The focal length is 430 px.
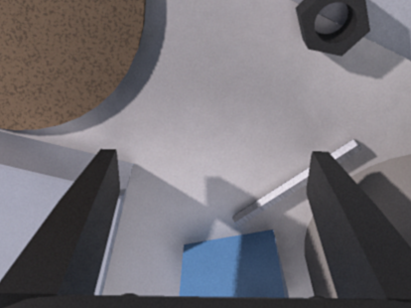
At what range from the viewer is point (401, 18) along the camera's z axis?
14.1cm

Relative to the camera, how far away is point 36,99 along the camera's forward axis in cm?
15.3

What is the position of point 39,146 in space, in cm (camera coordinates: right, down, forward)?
(-6.3, -0.3, 16.3)

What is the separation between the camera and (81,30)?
13.9 centimetres

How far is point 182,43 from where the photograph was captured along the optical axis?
5.71 inches

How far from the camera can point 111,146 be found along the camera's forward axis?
168 millimetres

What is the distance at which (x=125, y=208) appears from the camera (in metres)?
0.184

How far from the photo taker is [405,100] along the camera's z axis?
6.10 inches

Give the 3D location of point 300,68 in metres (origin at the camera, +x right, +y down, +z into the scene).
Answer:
(0.033, -0.030, 0.149)

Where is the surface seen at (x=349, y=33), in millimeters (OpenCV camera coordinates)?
(45, -38, 134)

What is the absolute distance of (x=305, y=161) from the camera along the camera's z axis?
16.9cm

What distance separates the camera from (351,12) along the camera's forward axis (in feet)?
0.438
